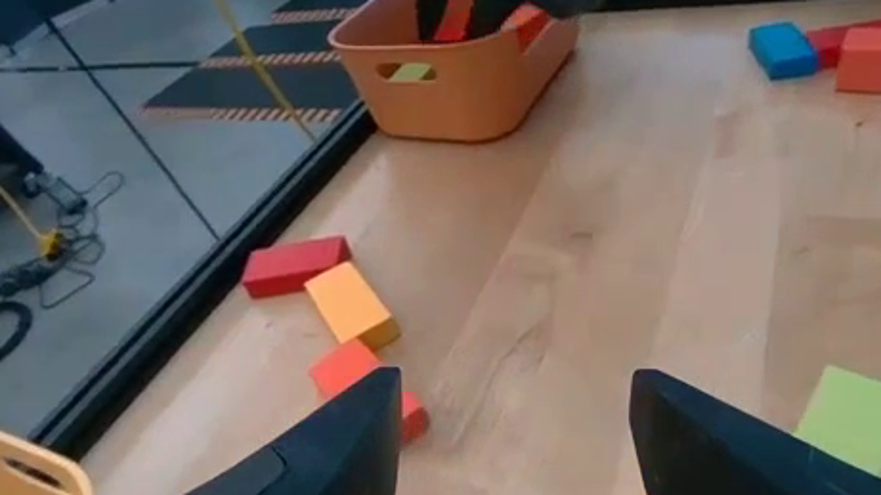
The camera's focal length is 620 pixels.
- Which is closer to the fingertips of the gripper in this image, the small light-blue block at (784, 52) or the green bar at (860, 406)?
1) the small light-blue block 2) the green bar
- 2)
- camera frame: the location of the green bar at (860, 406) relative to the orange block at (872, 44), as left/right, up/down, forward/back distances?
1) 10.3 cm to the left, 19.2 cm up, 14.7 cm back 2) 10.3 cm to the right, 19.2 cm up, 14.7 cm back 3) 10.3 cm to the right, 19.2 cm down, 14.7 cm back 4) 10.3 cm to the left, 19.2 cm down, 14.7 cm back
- 4)
